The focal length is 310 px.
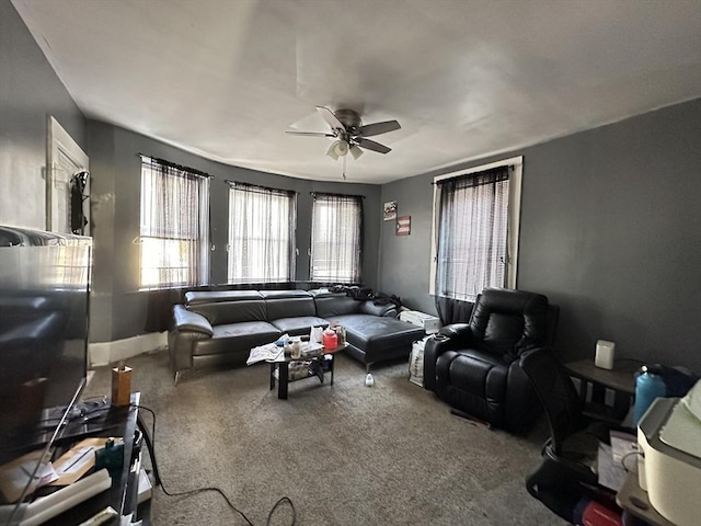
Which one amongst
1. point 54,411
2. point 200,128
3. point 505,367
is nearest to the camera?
point 54,411

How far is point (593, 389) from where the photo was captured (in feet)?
8.10

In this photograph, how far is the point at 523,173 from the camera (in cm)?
339

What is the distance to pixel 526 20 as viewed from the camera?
1536mm

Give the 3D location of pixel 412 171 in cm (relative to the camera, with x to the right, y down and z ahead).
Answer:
(94, -139, 466)

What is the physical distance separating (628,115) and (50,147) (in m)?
4.52

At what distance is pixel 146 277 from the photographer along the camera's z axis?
12.3 feet

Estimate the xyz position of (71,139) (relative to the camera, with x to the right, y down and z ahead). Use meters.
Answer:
(-2.39, -1.06, 2.64)

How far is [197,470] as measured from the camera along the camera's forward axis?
192 centimetres

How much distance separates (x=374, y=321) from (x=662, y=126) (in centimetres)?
331

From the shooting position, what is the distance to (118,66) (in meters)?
2.10

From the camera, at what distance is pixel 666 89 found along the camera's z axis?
2.15 metres

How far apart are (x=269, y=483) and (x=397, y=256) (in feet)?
12.7

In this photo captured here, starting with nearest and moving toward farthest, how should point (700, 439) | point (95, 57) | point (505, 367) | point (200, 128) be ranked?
point (700, 439)
point (95, 57)
point (505, 367)
point (200, 128)

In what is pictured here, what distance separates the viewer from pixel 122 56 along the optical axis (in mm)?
1981

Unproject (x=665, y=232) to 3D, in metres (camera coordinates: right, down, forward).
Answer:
(2.48, -0.24, 2.43)

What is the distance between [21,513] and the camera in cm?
84

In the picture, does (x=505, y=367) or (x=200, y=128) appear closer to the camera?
(x=505, y=367)

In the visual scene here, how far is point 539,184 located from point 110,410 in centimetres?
398

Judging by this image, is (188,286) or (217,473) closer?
(217,473)

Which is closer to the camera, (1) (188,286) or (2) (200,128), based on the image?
(2) (200,128)

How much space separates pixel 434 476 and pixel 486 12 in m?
2.61

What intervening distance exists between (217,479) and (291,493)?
0.47 m
